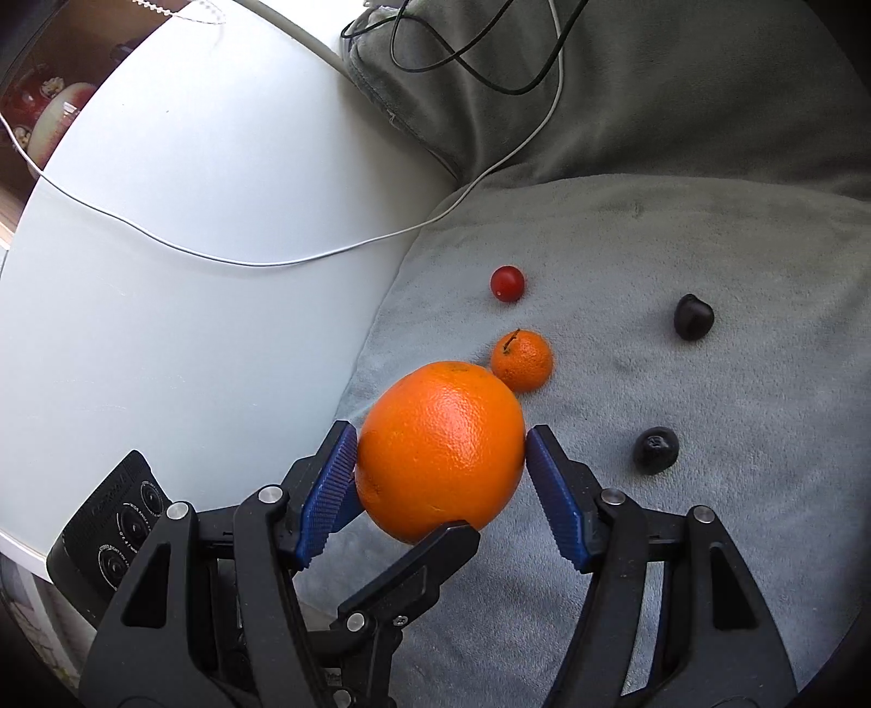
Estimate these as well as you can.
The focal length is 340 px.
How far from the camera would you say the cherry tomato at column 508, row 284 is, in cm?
Close to 22.5 centimeters.
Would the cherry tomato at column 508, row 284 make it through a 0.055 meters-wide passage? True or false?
True.
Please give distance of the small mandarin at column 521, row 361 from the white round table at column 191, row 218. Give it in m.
Looks like 0.275 meters.
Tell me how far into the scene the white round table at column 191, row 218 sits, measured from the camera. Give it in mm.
Depth: 207 millimeters.
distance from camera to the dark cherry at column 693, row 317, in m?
Estimated at 0.132 meters.
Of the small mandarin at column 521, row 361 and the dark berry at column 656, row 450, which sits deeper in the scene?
The farther one is the small mandarin.
